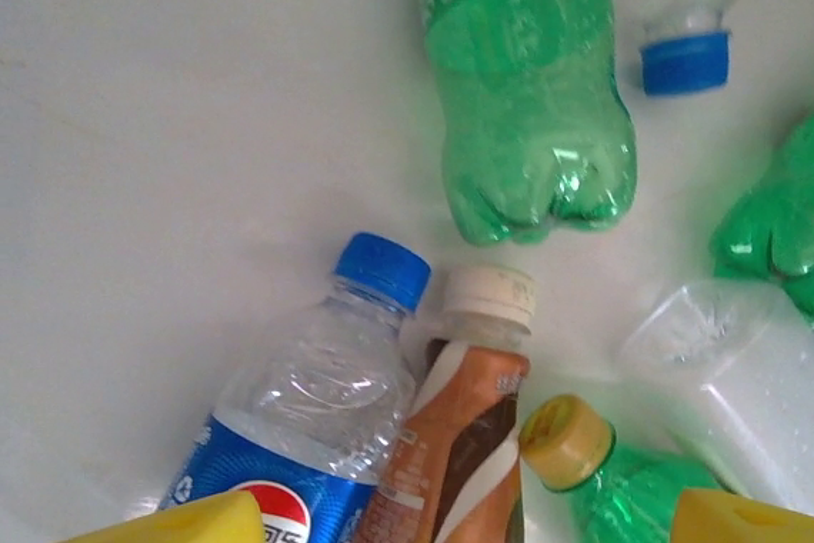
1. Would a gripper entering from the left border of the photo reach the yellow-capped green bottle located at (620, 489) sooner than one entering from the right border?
no
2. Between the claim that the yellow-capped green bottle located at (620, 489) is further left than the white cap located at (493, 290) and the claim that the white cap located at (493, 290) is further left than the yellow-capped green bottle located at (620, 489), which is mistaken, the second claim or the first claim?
the first claim
